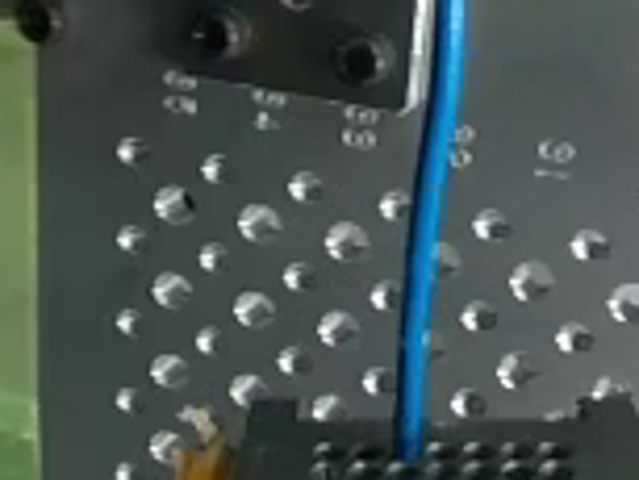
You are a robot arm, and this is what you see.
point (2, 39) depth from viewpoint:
277 mm.
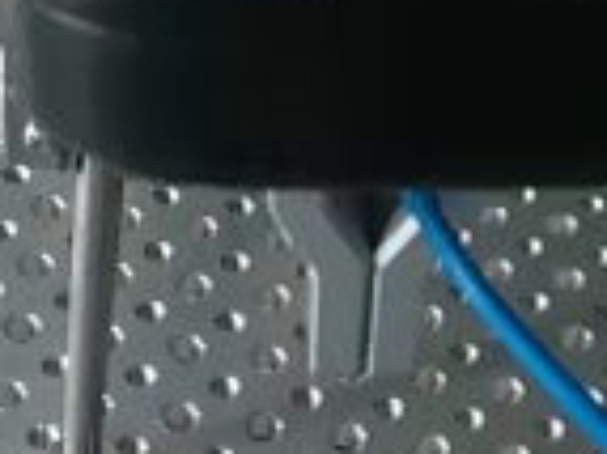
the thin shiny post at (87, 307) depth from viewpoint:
231 mm.
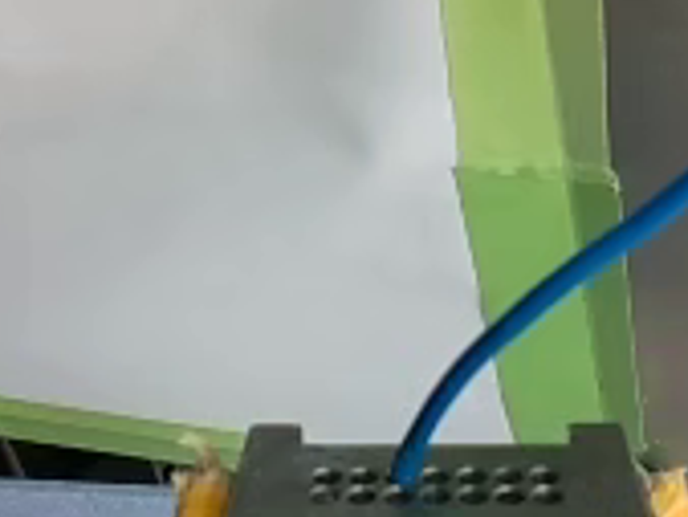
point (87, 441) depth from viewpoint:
503 mm.
